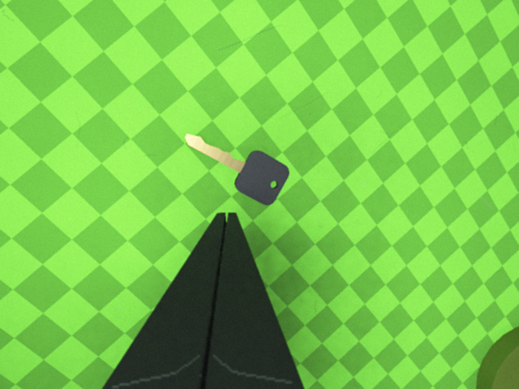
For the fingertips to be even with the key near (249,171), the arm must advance 56 millimeters.
